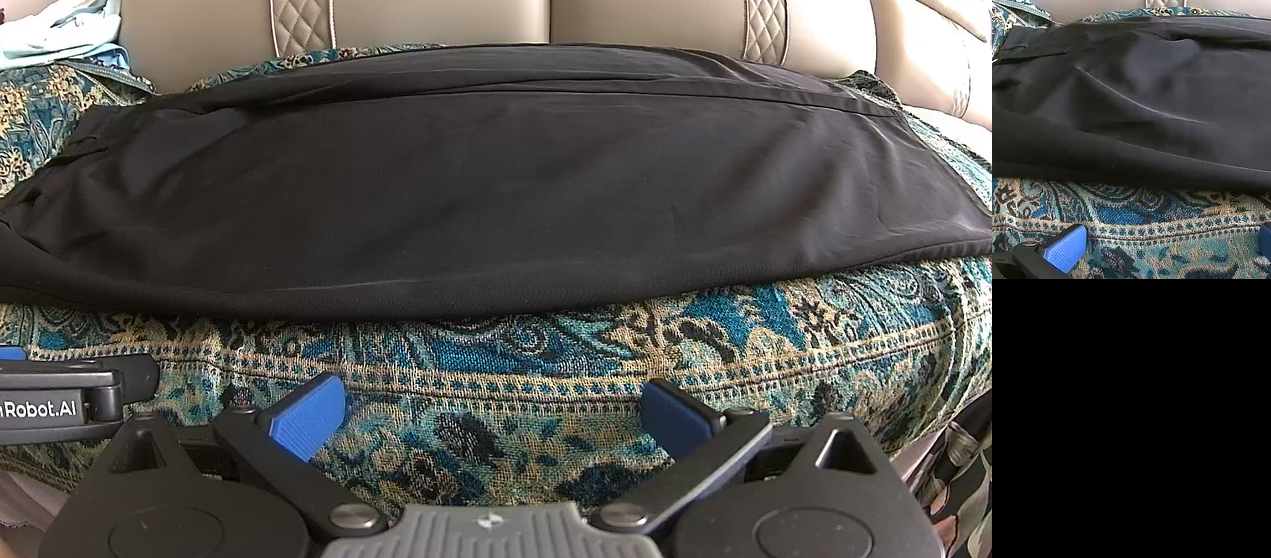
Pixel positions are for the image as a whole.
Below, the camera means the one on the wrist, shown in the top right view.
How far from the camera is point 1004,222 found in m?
0.183

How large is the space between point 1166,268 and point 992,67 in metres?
0.379

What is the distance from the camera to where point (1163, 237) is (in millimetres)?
165

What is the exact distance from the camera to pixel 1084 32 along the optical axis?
0.367 meters

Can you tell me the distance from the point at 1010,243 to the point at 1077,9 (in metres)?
0.552

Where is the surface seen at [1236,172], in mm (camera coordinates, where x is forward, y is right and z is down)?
(171, 71, 22)

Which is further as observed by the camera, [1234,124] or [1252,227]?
[1234,124]

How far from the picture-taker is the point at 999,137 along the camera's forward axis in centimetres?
22.2

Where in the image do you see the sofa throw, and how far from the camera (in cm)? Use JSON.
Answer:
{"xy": [1140, 223], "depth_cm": 17.3}

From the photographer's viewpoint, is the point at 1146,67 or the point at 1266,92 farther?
the point at 1146,67

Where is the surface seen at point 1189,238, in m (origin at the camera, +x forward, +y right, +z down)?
(0.162, 0.036, 0.064)

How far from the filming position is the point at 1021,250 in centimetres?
9.0

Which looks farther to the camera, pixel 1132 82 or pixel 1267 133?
pixel 1132 82

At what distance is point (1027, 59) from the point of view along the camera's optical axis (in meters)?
0.348

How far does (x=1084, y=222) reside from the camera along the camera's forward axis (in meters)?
0.179

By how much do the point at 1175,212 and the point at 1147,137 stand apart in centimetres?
6.3

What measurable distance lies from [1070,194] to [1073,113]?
75 mm

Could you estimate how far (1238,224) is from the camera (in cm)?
16.2
